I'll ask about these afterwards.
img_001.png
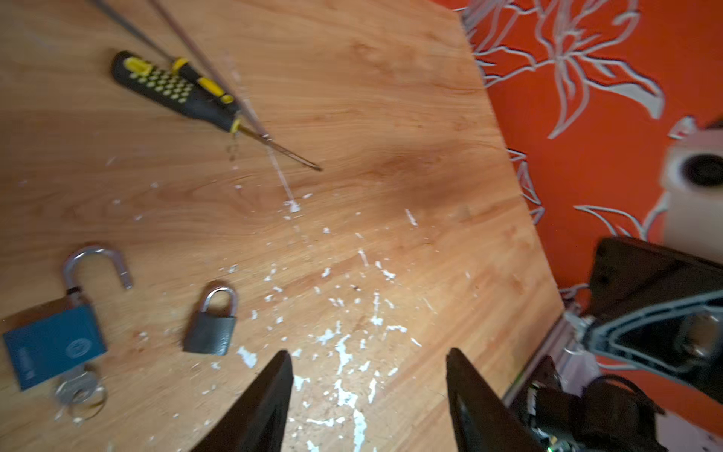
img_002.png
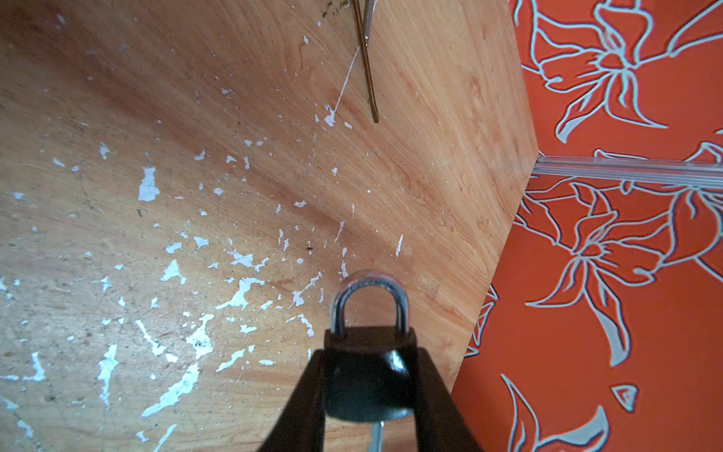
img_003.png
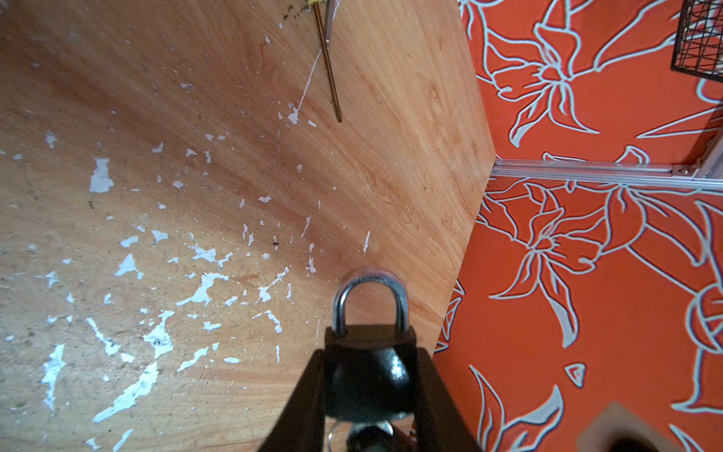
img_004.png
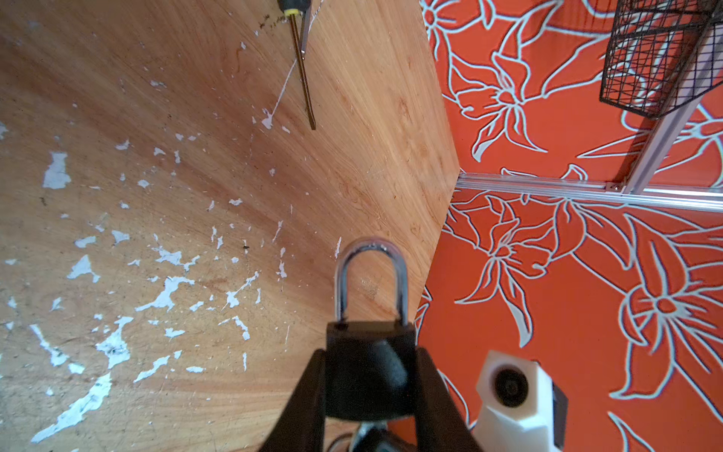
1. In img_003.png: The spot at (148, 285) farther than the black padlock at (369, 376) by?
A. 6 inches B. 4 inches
B. 4 inches
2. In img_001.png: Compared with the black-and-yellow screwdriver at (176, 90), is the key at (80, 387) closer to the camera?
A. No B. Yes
B. Yes
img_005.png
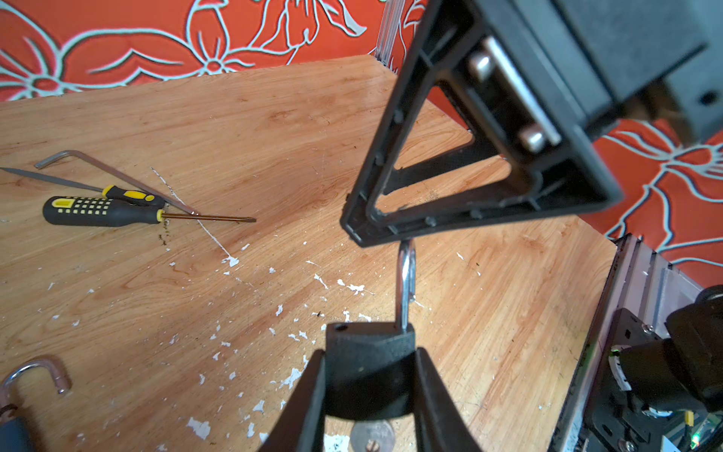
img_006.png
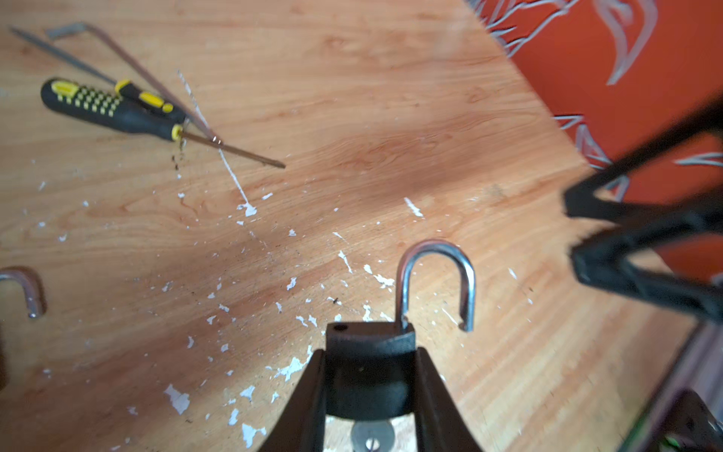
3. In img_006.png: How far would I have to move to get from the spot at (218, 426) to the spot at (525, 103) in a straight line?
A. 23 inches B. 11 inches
A. 23 inches
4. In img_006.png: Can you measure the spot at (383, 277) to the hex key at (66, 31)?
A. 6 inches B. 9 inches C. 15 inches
C. 15 inches
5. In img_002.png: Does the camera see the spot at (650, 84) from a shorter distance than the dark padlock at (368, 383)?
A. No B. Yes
A. No
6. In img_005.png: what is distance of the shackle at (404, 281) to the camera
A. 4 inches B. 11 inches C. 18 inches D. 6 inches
A. 4 inches
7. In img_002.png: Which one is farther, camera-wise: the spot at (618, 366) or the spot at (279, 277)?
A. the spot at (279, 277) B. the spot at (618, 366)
B. the spot at (618, 366)
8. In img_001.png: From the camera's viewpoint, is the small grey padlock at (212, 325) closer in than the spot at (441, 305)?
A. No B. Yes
B. Yes
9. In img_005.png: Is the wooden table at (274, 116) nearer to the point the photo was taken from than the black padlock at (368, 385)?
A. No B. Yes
A. No
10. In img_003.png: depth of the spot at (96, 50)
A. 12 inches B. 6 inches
B. 6 inches
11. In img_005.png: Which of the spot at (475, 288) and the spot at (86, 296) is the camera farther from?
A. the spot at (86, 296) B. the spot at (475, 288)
B. the spot at (475, 288)
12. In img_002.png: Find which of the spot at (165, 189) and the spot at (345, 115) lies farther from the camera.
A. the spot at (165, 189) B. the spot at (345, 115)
B. the spot at (345, 115)
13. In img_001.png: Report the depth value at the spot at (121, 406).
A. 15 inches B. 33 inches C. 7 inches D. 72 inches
C. 7 inches
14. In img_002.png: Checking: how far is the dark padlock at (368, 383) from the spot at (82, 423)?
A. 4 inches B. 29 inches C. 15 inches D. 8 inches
D. 8 inches
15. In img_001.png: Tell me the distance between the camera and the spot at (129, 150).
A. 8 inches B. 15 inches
A. 8 inches
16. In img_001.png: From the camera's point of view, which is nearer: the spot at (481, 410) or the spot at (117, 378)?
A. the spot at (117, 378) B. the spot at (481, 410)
B. the spot at (481, 410)
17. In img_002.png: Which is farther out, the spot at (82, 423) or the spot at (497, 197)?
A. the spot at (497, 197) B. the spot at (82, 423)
A. the spot at (497, 197)
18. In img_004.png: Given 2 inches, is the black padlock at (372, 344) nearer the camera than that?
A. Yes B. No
B. No
